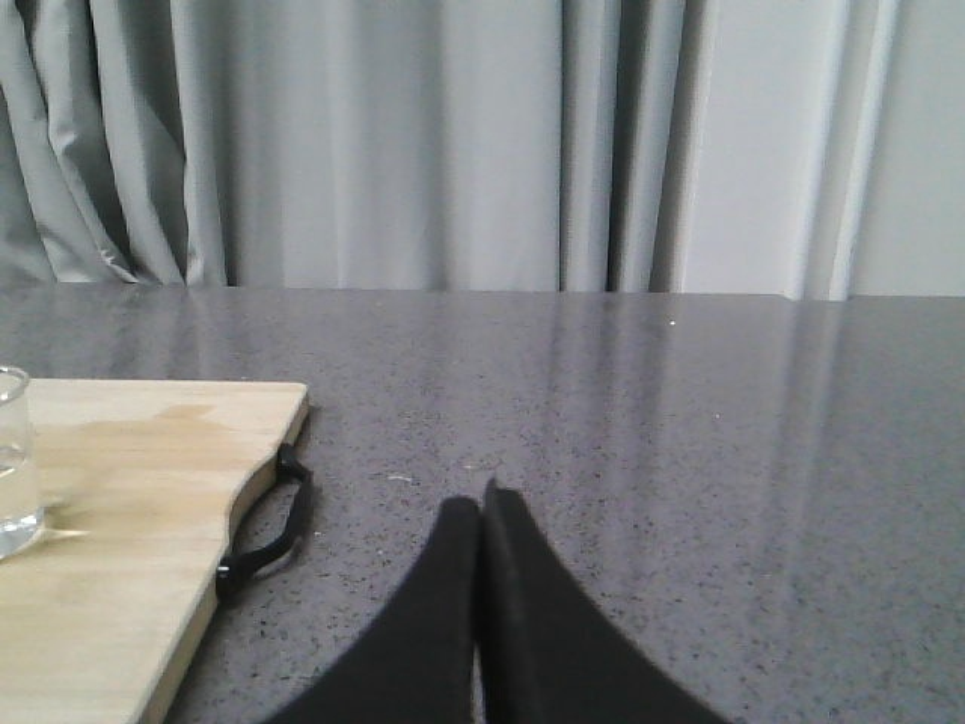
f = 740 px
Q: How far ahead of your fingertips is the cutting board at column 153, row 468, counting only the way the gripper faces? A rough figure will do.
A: 20 cm
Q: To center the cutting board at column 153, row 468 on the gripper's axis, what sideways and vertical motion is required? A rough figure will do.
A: left 15 cm, then down 10 cm
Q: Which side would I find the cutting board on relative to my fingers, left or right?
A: left
